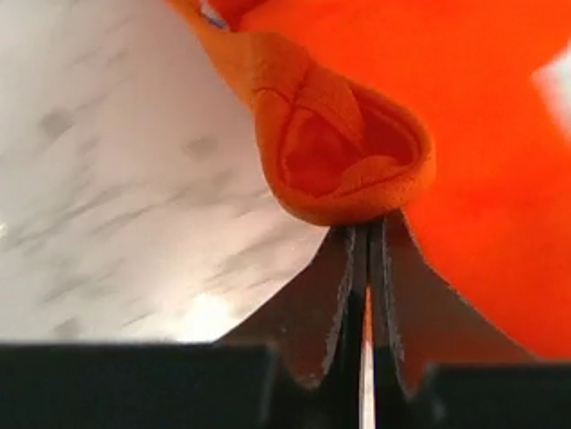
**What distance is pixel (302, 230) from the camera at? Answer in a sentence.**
Judging by eye, pixel (302, 230) is 35.8 centimetres from the camera.

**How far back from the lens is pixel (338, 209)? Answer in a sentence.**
The distance from the camera to pixel (338, 209) is 13.8 centimetres.

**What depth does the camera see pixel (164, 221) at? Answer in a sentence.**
Judging by eye, pixel (164, 221) is 31.4 centimetres from the camera.

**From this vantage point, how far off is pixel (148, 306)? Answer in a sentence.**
Relative to the camera, pixel (148, 306) sits at a depth of 32.1 centimetres.

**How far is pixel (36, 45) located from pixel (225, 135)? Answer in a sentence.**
The Euclidean distance from pixel (36, 45) to pixel (225, 135) measures 8.8 centimetres.

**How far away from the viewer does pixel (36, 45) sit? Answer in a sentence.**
Relative to the camera, pixel (36, 45) sits at a depth of 26.5 centimetres.

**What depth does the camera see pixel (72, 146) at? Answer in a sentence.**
Measured from the camera, pixel (72, 146) is 28.3 centimetres away.

